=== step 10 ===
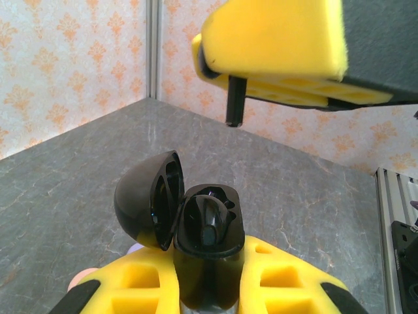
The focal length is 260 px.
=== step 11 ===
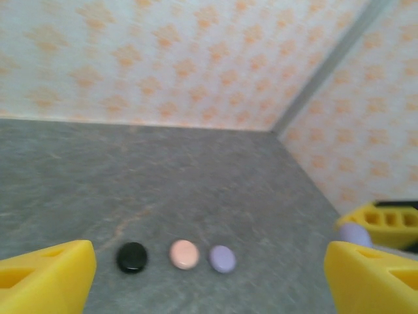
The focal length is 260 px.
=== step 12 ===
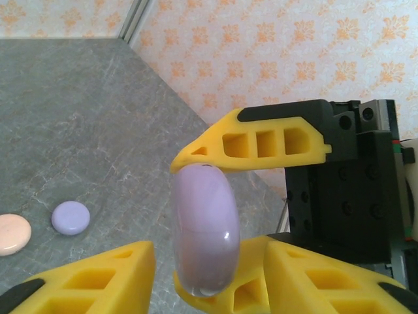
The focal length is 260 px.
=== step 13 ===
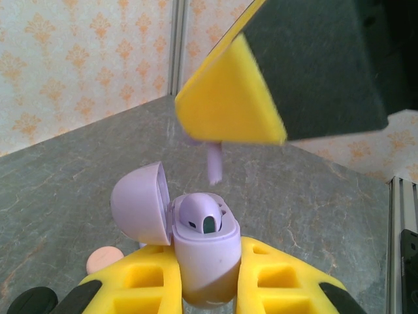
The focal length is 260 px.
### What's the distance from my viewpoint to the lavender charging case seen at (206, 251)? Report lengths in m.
It's 0.067 m away.

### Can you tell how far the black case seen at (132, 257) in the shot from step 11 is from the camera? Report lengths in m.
Somewhere near 0.393 m.

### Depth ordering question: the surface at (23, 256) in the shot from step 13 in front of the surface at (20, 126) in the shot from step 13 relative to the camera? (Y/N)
Y.

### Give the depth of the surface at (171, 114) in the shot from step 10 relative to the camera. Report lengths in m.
0.769 m.

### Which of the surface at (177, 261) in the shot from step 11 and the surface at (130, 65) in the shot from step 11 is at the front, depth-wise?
The surface at (177, 261) in the shot from step 11 is the nearer one.

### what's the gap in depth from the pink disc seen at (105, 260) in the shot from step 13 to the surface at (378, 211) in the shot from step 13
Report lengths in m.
Roughly 0.193 m farther from the camera.

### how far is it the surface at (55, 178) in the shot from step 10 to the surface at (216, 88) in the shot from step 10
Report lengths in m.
Estimated: 0.508 m.

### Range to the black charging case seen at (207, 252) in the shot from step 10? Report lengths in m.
0.072 m.

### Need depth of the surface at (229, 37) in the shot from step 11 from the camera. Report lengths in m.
Maybe 0.617 m.

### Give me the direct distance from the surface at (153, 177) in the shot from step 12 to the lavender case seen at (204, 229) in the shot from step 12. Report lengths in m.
I'd say 0.451 m.

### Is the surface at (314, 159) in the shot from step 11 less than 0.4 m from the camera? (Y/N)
N.

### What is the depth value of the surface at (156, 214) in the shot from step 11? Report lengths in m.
Roughly 0.491 m from the viewpoint.

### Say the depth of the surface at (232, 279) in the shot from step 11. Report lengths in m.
Maybe 0.464 m.

